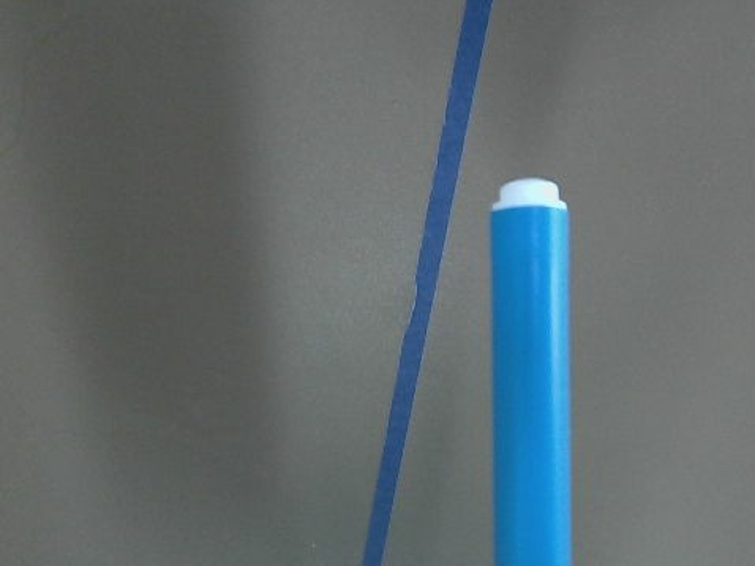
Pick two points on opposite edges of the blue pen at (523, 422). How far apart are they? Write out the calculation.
True size ≈ 1.3 cm
Endpoints: (493, 423), (569, 422)
Size in the image = √((569 - 493)² + (423 - 422)²) = 76 px
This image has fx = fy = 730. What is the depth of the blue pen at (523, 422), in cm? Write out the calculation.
Depth = focal length · true size / size in the image = 730 · 1.3 / 76 = 12.5 cm
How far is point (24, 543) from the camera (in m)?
0.373
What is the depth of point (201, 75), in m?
0.287
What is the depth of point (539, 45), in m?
0.289
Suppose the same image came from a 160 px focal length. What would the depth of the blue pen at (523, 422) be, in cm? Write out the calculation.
Depth = focal length · true size / size in the image = 160 · 1.3 / 76 = 2.7 cm
